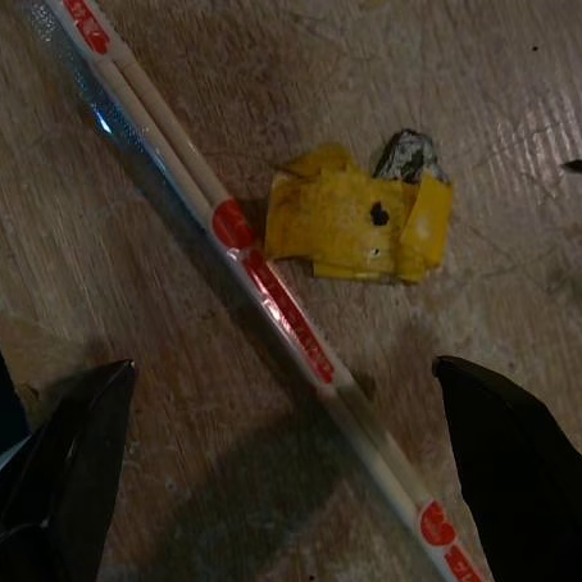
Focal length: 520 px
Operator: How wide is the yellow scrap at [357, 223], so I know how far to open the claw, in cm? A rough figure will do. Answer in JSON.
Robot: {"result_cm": 2}
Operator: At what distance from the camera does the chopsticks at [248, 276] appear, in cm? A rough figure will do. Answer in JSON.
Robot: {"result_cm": 11}
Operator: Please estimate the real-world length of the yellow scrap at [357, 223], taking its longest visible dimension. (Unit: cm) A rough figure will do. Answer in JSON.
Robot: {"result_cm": 4}
